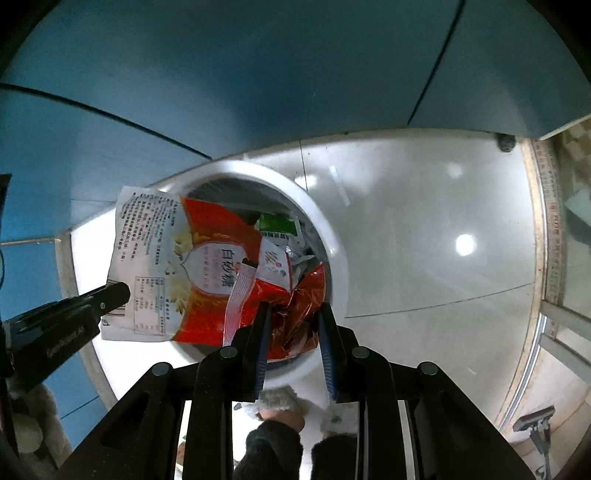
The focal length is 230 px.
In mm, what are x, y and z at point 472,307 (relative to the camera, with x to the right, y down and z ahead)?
(326, 106, 311)

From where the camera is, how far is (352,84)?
0.549ft

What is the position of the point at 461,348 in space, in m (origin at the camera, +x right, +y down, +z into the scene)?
(0.325, 0.192, 0.320)

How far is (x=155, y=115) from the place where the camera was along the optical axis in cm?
15.6

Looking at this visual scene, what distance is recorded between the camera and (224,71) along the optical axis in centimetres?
12.5

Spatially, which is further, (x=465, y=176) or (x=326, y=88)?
(x=465, y=176)

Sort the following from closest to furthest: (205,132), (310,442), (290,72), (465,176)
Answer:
1. (290,72)
2. (205,132)
3. (465,176)
4. (310,442)

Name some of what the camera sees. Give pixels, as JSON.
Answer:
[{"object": "crumpled red wrapper", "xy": [299, 299]}, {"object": "bin", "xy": [332, 236]}, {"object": "green packet", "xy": [277, 223]}]

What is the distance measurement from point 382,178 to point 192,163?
31.6 centimetres

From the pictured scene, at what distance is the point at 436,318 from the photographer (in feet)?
1.075

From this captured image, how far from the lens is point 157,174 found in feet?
1.101

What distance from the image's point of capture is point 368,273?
34.3cm

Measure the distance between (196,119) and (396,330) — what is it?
42.2 centimetres

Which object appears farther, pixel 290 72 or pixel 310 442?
pixel 310 442

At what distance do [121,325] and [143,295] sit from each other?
0.085ft

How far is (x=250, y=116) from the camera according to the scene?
218 millimetres

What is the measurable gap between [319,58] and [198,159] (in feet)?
0.879

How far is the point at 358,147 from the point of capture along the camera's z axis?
0.322 m
